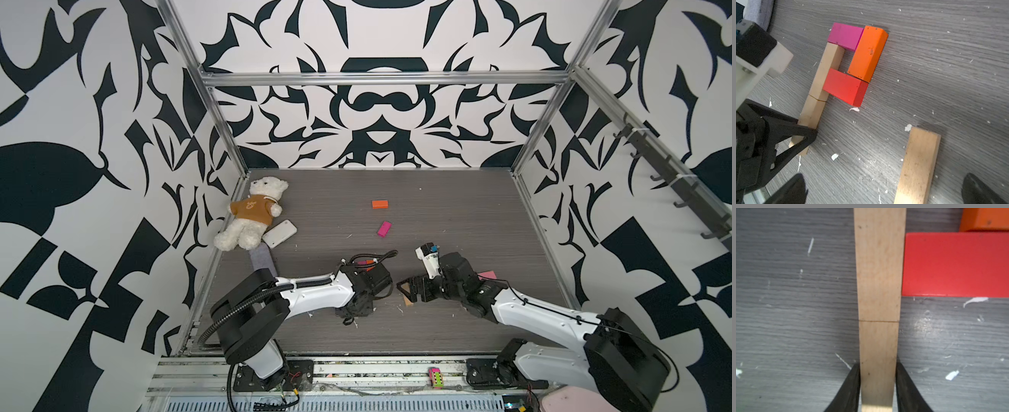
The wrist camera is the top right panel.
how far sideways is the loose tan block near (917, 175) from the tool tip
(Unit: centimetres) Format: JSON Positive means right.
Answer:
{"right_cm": 2.5}
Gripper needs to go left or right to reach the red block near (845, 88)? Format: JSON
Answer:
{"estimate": "left"}
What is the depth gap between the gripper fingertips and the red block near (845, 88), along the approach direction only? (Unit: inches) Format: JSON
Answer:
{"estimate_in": 4.6}
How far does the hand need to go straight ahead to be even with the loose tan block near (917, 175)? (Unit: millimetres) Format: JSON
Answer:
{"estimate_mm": 30}
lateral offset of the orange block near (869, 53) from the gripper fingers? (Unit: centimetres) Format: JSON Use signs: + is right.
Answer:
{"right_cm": -2.3}
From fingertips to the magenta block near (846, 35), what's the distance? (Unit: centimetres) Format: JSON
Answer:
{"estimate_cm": 17.7}
